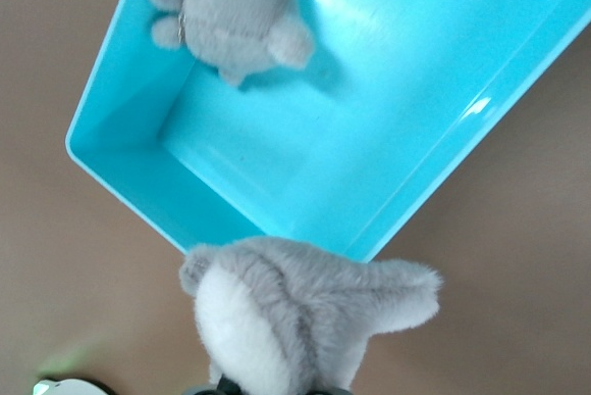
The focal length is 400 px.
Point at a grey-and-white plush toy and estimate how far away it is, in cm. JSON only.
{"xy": [294, 323], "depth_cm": 12.5}
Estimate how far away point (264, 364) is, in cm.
12.1
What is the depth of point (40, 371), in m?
0.566
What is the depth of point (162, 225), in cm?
31.5
